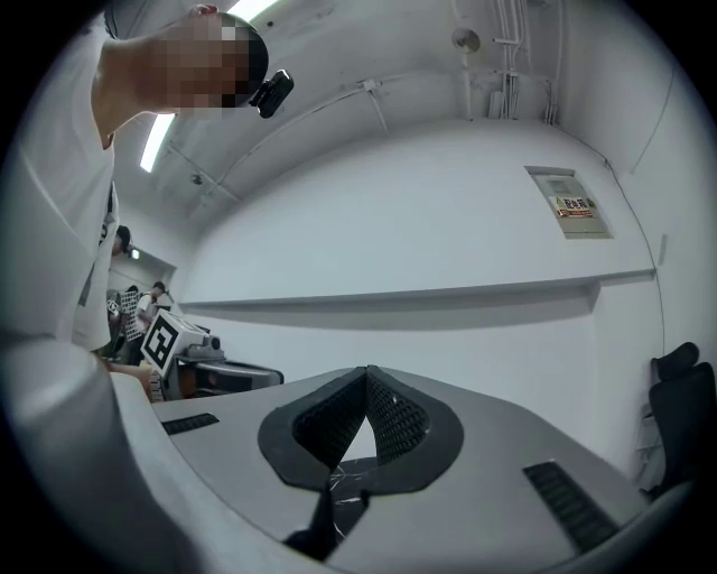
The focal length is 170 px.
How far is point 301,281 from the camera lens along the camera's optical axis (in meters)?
0.94

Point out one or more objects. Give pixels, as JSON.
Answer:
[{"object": "small sign", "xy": [568, 203]}]

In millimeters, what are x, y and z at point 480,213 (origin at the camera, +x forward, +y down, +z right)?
(713, -354, 576)

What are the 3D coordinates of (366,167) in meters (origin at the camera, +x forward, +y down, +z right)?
(1.150, -0.900, 0.015)

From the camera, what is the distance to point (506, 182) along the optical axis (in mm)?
711

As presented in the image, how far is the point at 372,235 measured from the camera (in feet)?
2.90

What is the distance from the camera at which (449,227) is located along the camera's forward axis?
2.450 ft

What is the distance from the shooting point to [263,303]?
3.770 ft

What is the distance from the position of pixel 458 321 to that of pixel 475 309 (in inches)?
3.88

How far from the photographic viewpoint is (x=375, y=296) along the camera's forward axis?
81.7 centimetres

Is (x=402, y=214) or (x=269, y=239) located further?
(x=269, y=239)

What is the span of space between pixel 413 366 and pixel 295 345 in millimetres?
725

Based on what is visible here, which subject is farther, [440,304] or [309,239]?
[309,239]

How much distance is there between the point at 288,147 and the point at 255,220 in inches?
35.38

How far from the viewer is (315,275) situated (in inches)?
36.36

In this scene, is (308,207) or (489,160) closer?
(489,160)

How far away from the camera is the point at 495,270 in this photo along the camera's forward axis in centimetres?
60.3

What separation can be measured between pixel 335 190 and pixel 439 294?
1045 mm
